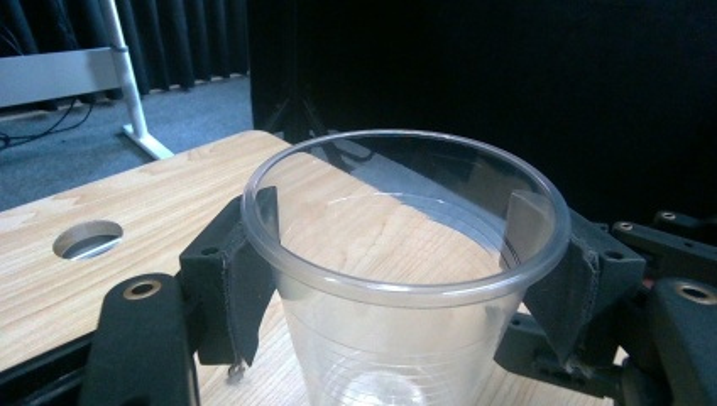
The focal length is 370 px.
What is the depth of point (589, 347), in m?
0.077
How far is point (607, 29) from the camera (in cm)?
81.2
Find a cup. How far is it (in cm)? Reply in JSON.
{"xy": [425, 222], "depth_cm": 14.3}
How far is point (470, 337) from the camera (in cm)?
7.1
